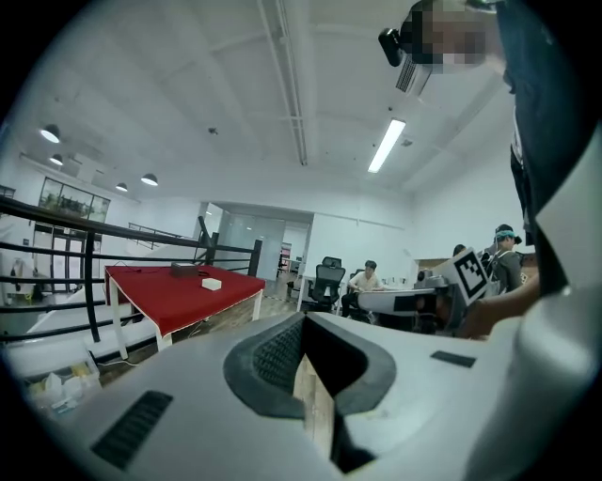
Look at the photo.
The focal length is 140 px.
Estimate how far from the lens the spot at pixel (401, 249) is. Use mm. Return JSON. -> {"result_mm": 3272}
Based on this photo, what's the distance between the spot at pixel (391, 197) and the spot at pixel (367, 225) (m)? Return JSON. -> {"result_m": 1.131}
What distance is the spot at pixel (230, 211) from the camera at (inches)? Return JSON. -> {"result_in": 217.2}
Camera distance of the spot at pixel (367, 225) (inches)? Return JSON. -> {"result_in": 134.7}
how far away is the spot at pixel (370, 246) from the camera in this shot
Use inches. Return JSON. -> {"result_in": 132.5}
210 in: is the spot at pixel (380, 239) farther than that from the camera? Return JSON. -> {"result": false}
